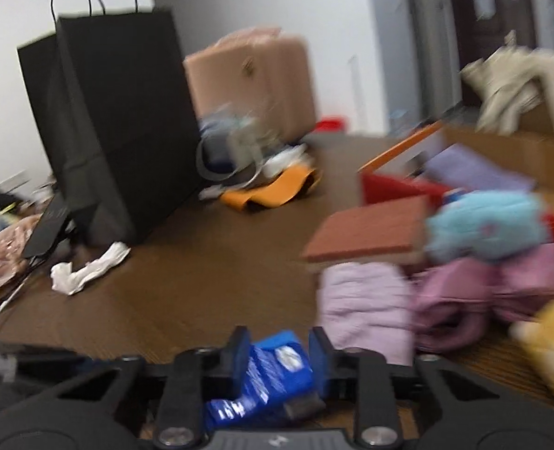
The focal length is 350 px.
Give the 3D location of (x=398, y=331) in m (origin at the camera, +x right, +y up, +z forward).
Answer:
(0.071, -0.061, 0.186)

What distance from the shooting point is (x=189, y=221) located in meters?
0.474

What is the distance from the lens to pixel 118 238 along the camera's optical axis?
1.466 ft

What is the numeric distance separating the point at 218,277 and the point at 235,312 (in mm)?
61

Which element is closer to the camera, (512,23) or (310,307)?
(310,307)

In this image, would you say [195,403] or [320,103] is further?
[320,103]

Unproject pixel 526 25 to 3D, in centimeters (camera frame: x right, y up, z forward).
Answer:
(304.2, 256.5, 289.7)

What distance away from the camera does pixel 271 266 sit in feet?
1.108

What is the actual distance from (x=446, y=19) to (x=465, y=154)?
4.539m

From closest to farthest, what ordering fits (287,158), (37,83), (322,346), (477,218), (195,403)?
(195,403), (322,346), (477,218), (37,83), (287,158)

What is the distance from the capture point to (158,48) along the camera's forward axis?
48.3cm

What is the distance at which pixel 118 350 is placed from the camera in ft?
0.876

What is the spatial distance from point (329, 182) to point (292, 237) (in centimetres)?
15.3

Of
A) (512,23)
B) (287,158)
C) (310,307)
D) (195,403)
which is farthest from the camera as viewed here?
(512,23)

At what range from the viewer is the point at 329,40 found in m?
2.685

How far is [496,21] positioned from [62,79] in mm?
4797

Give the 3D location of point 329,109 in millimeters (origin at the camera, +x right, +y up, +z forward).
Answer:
(480, 1081, 3068)

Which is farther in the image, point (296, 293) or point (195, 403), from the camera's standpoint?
point (296, 293)

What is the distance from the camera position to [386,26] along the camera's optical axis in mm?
2524

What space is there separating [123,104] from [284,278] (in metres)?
0.319

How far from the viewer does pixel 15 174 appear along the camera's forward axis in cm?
183.3

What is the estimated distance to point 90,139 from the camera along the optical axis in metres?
0.387

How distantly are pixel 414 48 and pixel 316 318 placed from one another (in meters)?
3.627
